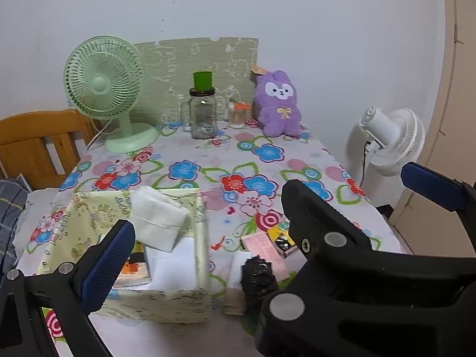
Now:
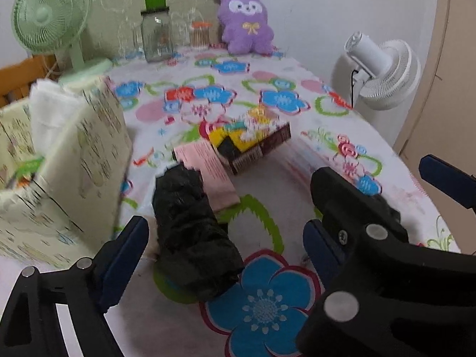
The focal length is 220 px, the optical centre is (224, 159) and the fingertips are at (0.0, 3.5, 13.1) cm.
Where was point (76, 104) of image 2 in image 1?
[182, 214]
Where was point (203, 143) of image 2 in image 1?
[261, 234]
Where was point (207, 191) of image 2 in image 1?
[274, 273]
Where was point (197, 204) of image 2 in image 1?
[272, 283]
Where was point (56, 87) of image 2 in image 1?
[160, 196]
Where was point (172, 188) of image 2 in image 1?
[255, 273]
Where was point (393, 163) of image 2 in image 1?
[389, 240]
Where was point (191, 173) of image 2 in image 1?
[265, 263]
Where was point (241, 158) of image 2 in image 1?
[291, 249]
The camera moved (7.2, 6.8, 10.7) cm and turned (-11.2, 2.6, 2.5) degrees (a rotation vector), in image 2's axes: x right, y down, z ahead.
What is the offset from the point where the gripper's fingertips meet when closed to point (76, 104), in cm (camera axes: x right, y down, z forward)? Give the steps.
Same point in image 1: (182, 214)
Lens distortion: too large to triangulate
Depth ≈ 16.5 cm
Right of the camera ≈ -13.7 cm
Down from the camera ≈ -5.0 cm
From the fingertips = (right, down, depth) − fingertips = (-13.7, -5.0, 16.5) − (0.0, 3.5, 13.1) = (-13.7, -8.5, 3.4) cm
Between the fingers? no
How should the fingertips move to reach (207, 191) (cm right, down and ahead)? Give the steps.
Same point in image 1: (274, 273)
Lens distortion: too large to triangulate
Depth ≈ 19.4 cm
Right of the camera = (x − centre x) × depth ÷ focal length = (207 − 224) × 19.4 ÷ 220 = -1.5 cm
Down from the camera = (y − centre y) × depth ÷ focal length = (191 − 159) × 19.4 ÷ 220 = 2.8 cm
From the fingertips = (right, down, depth) − fingertips = (-1.5, 2.8, 19.4) − (0.0, 3.5, 13.1) = (-1.5, -0.7, 6.3) cm
Between the fingers? no
